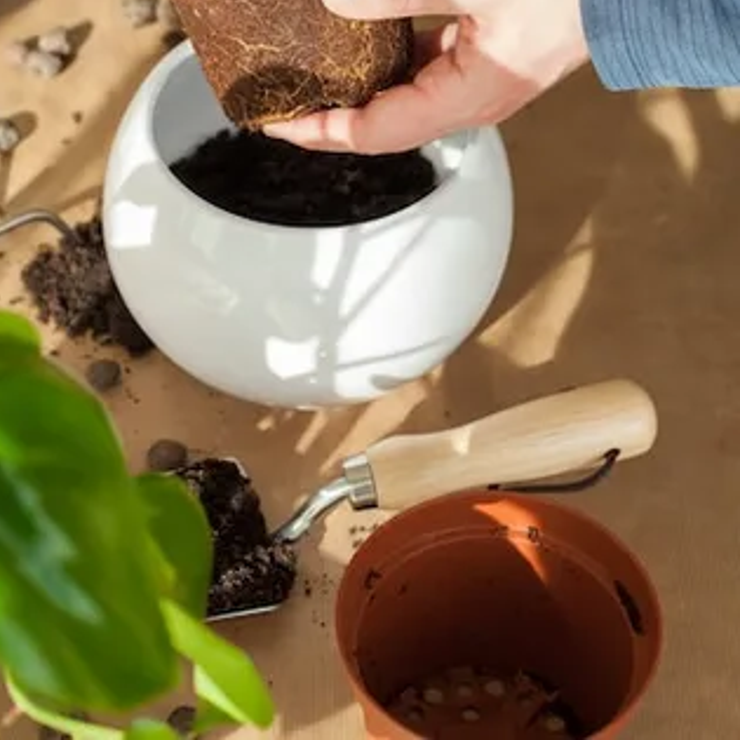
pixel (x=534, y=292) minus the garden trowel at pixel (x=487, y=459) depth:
7.5 inches
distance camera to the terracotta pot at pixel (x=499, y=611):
40.1 inches
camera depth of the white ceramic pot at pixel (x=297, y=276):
42.0 inches
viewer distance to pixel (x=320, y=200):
46.0 inches
